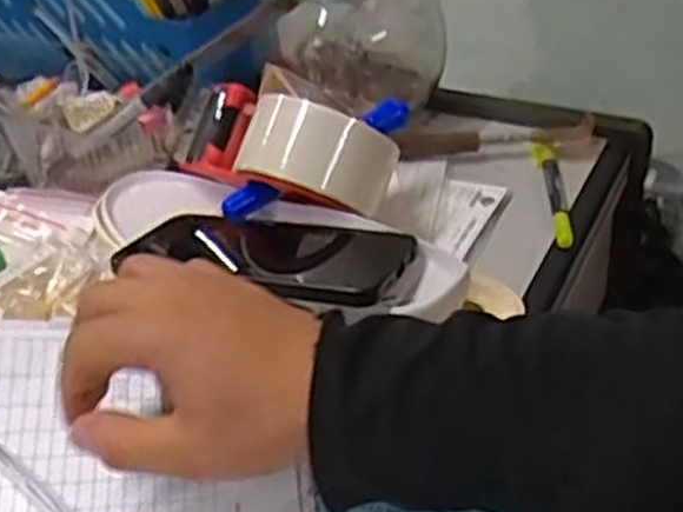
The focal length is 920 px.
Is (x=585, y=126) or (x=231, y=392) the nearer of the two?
(x=231, y=392)

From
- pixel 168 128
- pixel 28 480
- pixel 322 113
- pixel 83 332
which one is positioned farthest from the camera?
pixel 168 128

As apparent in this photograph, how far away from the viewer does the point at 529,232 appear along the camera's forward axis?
68.9 centimetres

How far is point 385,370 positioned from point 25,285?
0.241 metres

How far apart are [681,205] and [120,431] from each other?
1005 mm

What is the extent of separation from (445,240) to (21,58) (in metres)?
0.378

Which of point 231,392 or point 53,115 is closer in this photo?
point 231,392

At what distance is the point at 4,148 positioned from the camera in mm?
662

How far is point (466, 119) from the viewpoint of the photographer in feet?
2.337

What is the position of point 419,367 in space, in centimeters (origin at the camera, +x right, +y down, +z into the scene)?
(3.0, 4.3, 34.8)

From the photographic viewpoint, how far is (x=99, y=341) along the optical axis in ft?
1.213

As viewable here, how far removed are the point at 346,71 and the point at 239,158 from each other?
5.92 inches

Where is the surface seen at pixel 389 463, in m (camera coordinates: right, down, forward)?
(0.019, 0.082, 0.360)

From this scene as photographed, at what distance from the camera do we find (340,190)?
1.814 feet

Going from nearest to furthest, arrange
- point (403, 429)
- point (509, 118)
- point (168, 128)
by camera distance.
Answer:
point (403, 429) < point (168, 128) < point (509, 118)

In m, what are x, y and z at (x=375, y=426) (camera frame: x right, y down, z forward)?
(0.013, 0.064, 0.345)

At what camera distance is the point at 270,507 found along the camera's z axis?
43.1 cm

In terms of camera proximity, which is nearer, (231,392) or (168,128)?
(231,392)

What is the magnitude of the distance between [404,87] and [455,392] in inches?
14.79

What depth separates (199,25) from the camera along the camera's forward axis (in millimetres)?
649

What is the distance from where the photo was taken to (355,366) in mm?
354

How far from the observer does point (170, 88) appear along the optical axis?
610 mm

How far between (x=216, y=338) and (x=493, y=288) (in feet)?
0.665
